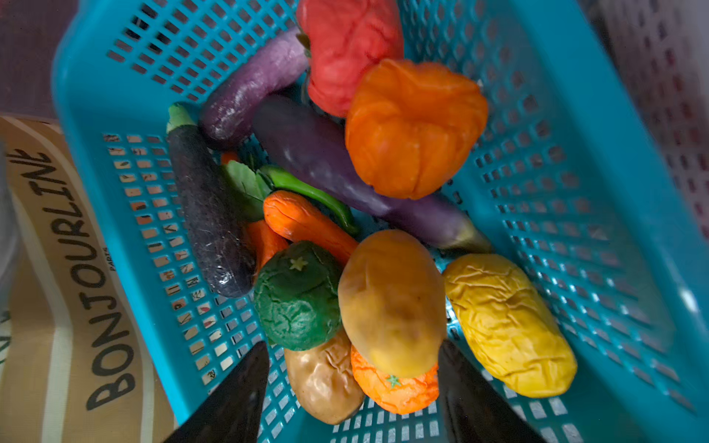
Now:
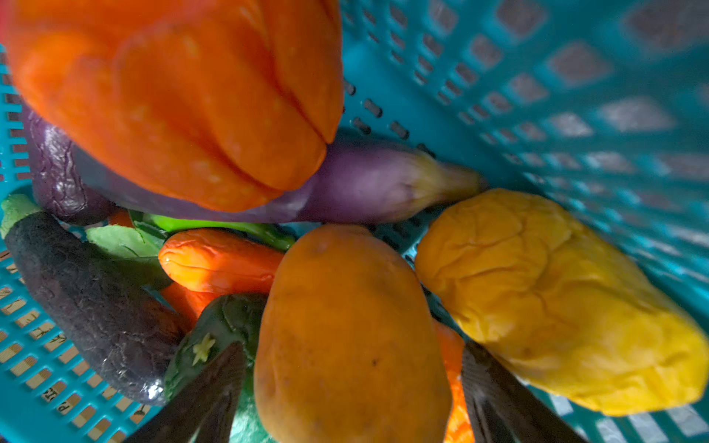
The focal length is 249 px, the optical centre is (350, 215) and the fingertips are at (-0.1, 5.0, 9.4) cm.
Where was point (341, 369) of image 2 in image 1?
[403, 292]
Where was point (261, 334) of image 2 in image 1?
[353, 264]
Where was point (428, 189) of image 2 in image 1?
[464, 238]
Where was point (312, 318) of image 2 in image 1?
[391, 265]
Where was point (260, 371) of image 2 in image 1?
[352, 279]
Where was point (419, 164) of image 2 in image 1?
[466, 222]
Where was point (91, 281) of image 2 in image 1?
[218, 188]
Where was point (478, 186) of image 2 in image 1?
[489, 250]
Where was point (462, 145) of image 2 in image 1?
[489, 222]
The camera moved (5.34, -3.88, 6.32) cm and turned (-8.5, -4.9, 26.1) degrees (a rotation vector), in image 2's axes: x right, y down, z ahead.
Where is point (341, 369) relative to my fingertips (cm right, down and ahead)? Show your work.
In image 1: (403, 292)
Lens distortion: small
With the camera's turn undone = (403, 292) rotated by (8.5, 4.9, -26.1) degrees = (444, 220)
Shift in y = 220 − 369 = -149 px
Pixels from centre = 220 − 215 = 5 px
Depth = (focal length × move down − pixels from centre × move ahead) / shift = (249 × (-3.88) − 5 × 6.32) / (-149) = (-966.12 − 31.6) / (-149) = -997.72 / (-149) = 6.7 cm
Right of the camera ≈ -0.2 cm
Down from the camera ≈ 3.9 cm
Offset = (right, down, depth) − fingertips = (-0.2, 3.9, 6.7) − (-0.1, 5.0, 9.4) = (-0.1, -1.1, -2.7) cm
Between the fingers? no
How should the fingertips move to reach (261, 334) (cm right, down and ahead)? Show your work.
In image 1: (353, 264)
Lens distortion: small
With the camera's turn undone = (353, 264) rotated by (8.5, 4.9, -26.1) degrees = (386, 217)
Shift in x = 386 − 261 = 125 px
Pixels from centre = 386 − 350 = 36 px
Depth = (focal length × move right − pixels from centre × move ahead) / shift = (249 × 5.34 − 36 × 6.32) / 125 = (1329.66 − 227.52) / 125 = 1102.14 / 125 = 8.8 cm
Right of the camera ≈ -3.1 cm
Down from the camera ≈ 4.0 cm
Offset = (right, down, depth) − fingertips = (-3.1, 4.0, 8.8) − (-0.1, 5.0, 9.4) = (-3.0, -1.0, -0.6) cm
Between the fingers? maybe
